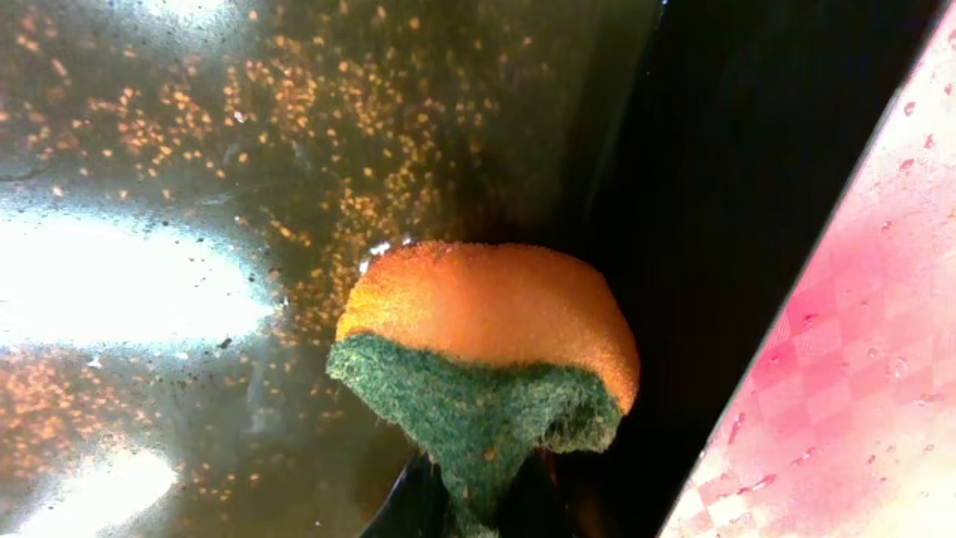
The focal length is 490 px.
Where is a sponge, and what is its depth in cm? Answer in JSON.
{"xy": [486, 350], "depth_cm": 7.0}
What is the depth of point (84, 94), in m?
0.069
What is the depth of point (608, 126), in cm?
8.6
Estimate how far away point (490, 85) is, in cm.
8.0
